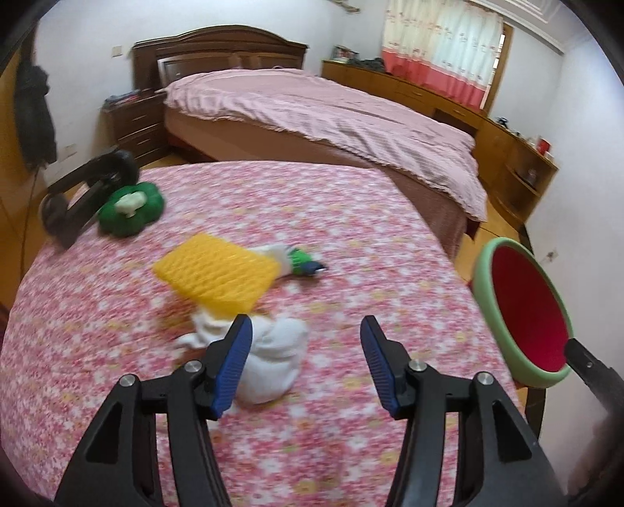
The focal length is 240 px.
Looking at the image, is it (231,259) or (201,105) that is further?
(201,105)

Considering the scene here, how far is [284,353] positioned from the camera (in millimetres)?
139

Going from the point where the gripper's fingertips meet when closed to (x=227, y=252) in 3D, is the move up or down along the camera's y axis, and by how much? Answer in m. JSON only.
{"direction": "up", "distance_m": 0.039}

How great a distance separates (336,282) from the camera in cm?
22.0

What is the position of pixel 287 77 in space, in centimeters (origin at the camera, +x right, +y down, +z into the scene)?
(-19.8, -164.2, 172.2)

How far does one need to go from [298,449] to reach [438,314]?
0.581ft

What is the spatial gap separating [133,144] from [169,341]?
1.73m

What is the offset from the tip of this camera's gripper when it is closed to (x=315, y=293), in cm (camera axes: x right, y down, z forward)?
(0.6, -0.4, 7.8)

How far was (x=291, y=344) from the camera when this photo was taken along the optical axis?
0.14m

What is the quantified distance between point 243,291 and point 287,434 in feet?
0.33

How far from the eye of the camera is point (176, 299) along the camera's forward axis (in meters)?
0.18

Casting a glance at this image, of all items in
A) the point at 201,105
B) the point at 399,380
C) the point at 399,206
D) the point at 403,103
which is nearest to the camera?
the point at 399,380

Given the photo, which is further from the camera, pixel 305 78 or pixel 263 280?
pixel 305 78

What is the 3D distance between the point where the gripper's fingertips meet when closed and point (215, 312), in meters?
0.06

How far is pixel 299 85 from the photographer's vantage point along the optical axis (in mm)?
1594

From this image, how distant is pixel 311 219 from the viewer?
0.28 meters

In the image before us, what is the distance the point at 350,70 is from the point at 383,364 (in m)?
3.55

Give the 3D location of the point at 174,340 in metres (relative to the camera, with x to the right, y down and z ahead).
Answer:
(-0.102, 0.063, 0.155)

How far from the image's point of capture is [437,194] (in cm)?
66.6

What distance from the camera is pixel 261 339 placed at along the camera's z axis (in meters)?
0.14

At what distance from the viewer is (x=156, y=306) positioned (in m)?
0.17

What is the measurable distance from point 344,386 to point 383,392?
90 mm

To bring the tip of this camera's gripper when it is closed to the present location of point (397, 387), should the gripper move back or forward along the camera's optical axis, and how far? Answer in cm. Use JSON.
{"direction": "back", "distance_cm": 6.2}

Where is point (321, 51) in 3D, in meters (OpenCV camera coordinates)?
(0.180, -2.874, 2.413)

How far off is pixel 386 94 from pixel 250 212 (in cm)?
312.1

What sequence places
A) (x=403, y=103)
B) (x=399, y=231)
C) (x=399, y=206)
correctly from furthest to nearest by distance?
(x=403, y=103) → (x=399, y=206) → (x=399, y=231)

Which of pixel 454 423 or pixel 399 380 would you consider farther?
pixel 454 423
